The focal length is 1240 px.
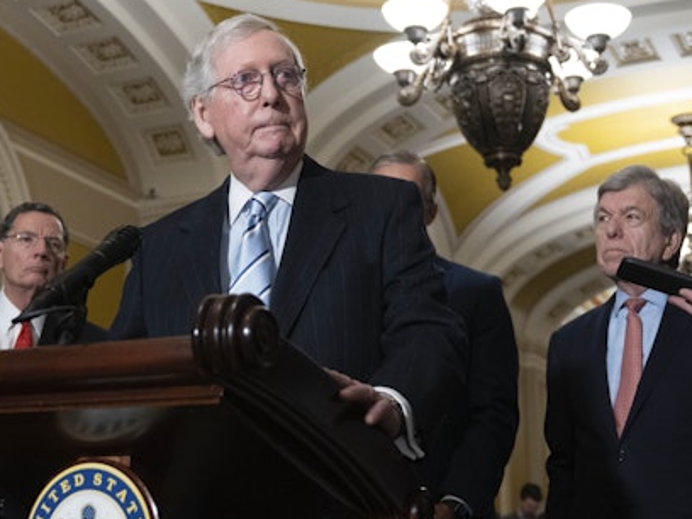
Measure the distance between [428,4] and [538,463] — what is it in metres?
11.5

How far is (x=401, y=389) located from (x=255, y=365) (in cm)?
40

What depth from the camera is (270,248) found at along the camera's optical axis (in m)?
1.71

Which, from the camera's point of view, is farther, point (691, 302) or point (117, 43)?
point (117, 43)

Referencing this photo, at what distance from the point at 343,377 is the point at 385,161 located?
2007 millimetres

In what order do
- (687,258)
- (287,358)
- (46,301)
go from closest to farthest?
(287,358), (46,301), (687,258)

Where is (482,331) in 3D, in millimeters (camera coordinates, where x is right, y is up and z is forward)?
(300, -157, 2796)

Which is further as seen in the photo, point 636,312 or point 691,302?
point 636,312

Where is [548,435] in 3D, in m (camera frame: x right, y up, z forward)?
(0.48, -0.41, 3.05)

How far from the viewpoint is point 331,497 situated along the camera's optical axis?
1.36m

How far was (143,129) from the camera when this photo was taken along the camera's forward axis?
30.2 feet

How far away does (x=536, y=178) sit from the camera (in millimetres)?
11757

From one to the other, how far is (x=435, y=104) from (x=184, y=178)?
6.72 ft

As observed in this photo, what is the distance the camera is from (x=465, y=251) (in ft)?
41.1

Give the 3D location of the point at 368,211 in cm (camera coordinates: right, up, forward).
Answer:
(3, 7, 170)

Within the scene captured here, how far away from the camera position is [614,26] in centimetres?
605

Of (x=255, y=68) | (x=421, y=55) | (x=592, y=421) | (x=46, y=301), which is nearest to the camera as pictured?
(x=46, y=301)

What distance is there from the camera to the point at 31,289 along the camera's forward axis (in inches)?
120

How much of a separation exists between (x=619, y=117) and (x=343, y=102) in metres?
2.81

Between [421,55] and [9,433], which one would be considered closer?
[9,433]

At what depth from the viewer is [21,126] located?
838 cm

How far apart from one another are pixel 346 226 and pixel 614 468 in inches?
52.7

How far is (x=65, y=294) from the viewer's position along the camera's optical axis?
1.45m
